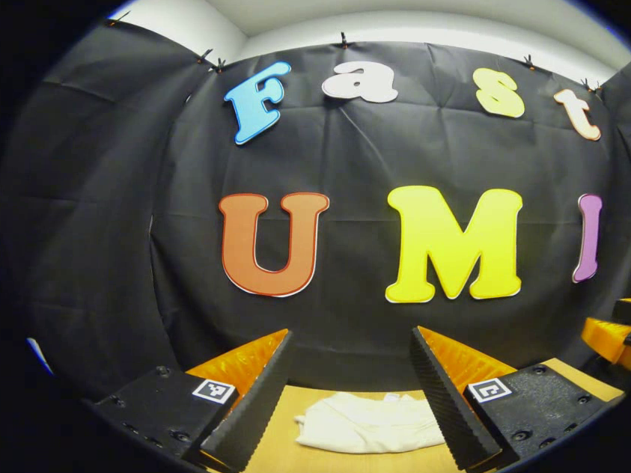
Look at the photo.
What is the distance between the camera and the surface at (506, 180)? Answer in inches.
Around 16.0 in
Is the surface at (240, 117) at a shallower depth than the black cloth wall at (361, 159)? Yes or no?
No
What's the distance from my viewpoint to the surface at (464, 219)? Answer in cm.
Around 43.1 cm
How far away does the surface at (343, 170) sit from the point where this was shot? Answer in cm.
Around 50.7 cm
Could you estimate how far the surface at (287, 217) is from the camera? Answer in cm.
Around 53.6 cm
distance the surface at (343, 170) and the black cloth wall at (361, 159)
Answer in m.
Around 0.049 m
